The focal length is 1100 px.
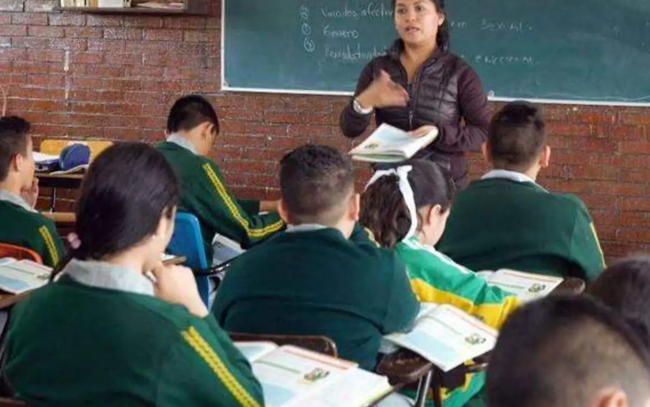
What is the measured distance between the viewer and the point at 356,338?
95.7 inches

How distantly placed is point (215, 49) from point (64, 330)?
4624 mm

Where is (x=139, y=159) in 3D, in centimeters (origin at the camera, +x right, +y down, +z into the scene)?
(-35, -8, 211)

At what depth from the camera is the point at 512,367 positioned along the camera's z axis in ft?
3.69

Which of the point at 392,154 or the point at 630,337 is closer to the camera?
the point at 630,337

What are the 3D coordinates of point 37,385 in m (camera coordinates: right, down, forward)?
(-0.50, 0.32, 1.95)

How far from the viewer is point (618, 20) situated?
17.7 ft

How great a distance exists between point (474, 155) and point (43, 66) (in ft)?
9.39

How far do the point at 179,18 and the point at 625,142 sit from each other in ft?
8.88

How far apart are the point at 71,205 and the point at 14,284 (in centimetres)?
395

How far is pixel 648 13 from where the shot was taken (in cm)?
533

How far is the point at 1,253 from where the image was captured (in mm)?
3456

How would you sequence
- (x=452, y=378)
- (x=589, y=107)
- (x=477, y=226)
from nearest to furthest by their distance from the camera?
(x=452, y=378)
(x=477, y=226)
(x=589, y=107)

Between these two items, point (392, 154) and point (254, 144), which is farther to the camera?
point (254, 144)

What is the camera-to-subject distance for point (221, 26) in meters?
6.39

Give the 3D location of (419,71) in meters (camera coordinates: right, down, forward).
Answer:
(0.36, -0.51, 4.23)

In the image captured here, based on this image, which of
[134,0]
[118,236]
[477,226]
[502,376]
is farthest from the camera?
[134,0]

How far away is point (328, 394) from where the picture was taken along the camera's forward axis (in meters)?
2.01

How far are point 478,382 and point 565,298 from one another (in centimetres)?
193

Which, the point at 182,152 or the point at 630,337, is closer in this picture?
the point at 630,337

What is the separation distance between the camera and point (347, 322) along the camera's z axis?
2436 millimetres

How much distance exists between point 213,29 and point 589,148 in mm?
2301

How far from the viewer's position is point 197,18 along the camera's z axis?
6.45 meters
